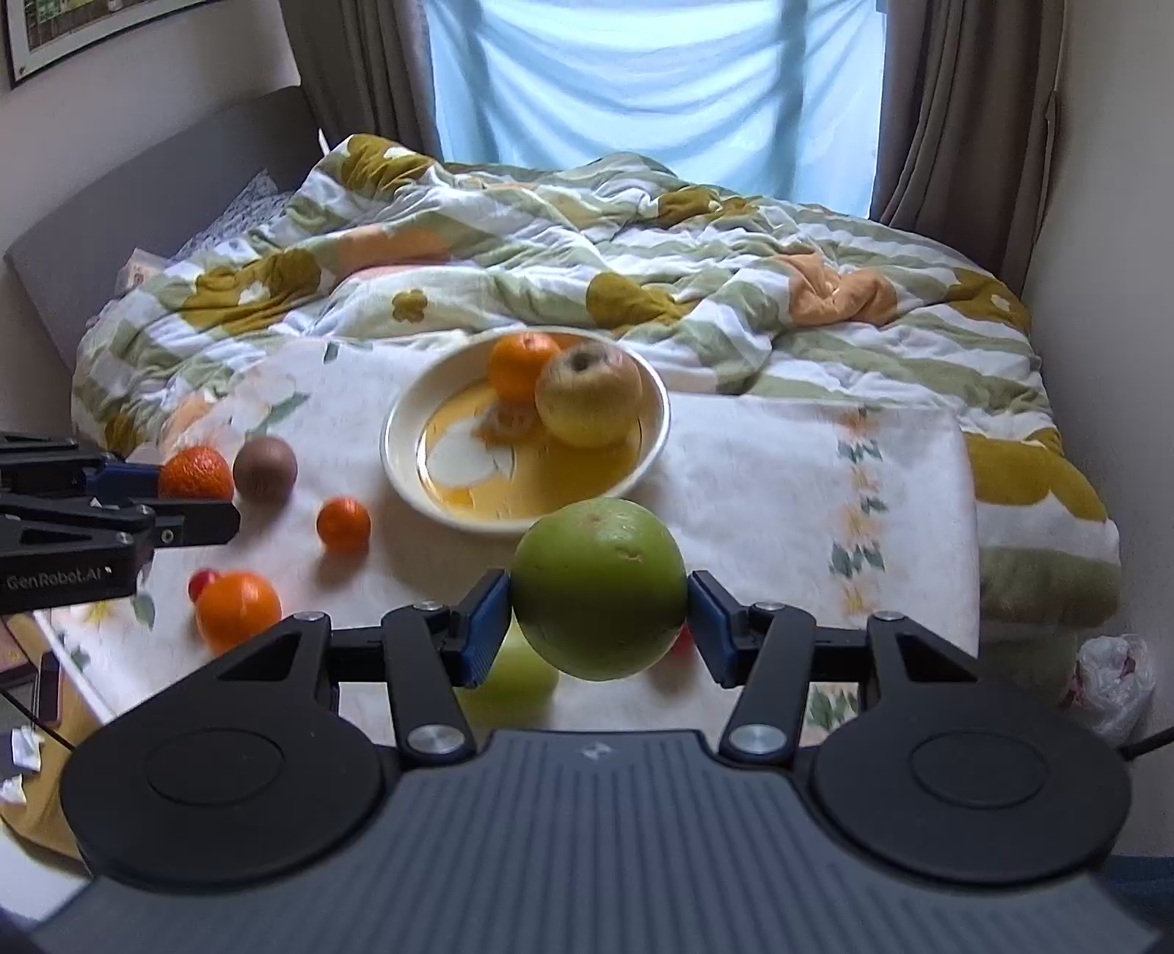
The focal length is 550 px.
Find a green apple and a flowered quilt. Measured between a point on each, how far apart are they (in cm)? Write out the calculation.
Green apple: at (596, 574), depth ≈ 11.9 cm
Flowered quilt: at (760, 296), depth ≈ 76.3 cm
Gap in the image plane ≈ 35.5 cm
Depth gap = 76.3 − 11.9 = 64.4 cm
Straight-line distance = √(gap in the image plane² + depth gap²) = √(35.5² + 64.4²) = 73.5 cm
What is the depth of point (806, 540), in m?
0.32
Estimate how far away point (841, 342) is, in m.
0.78
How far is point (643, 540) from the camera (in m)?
0.12
